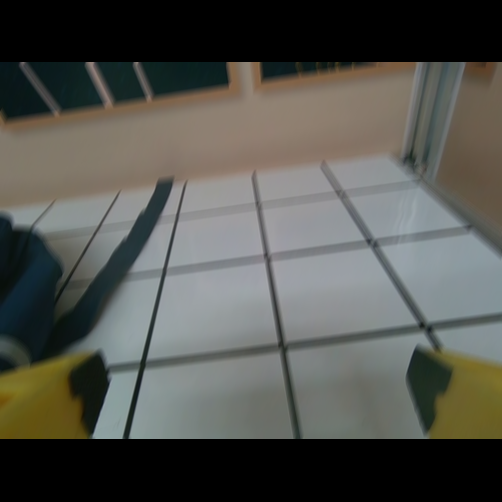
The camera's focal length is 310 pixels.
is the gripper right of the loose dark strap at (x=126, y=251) Yes.
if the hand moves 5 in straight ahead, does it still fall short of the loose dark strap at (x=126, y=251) Yes.
